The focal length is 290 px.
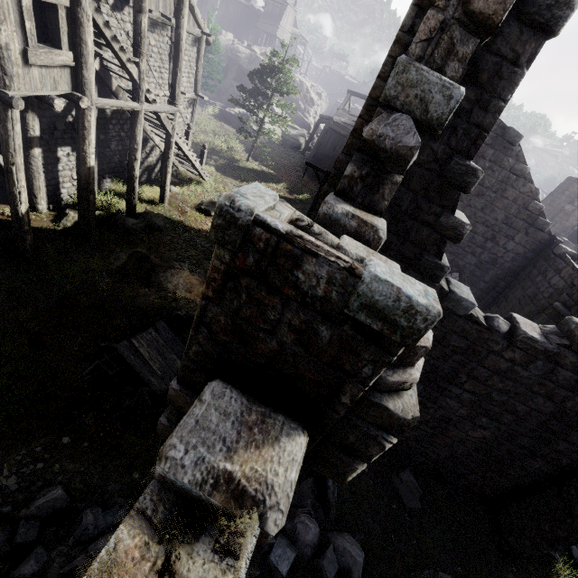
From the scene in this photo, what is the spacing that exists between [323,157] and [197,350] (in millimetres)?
31322

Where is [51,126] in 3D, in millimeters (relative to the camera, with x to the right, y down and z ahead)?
(-8710, -5934, 10578)

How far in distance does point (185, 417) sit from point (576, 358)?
8765 mm

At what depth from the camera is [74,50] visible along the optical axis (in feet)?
27.1

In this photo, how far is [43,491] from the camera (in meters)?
5.91

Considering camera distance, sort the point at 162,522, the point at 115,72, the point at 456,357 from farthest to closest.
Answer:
the point at 115,72
the point at 456,357
the point at 162,522

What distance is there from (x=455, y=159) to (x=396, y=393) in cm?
522

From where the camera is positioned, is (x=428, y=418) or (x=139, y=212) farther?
(x=139, y=212)

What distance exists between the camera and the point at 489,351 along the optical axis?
23.5 feet

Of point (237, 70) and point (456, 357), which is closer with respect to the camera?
point (456, 357)

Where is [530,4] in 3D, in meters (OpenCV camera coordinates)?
(3.65, -4.31, 4.37)

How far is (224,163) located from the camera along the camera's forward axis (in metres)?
23.4

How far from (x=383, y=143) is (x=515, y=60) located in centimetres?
394

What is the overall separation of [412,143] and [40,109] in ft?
42.7

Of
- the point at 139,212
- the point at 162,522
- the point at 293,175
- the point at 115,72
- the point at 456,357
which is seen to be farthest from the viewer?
the point at 293,175

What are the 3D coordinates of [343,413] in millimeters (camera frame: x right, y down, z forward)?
(402, 915, 2129)

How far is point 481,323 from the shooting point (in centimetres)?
688

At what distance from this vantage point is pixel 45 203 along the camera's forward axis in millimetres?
11641

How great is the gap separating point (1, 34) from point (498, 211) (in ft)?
59.2

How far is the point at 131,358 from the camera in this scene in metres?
8.15

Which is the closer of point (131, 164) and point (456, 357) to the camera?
point (456, 357)

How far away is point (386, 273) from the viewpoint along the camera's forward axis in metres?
1.61

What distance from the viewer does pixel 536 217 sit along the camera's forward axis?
13328 mm
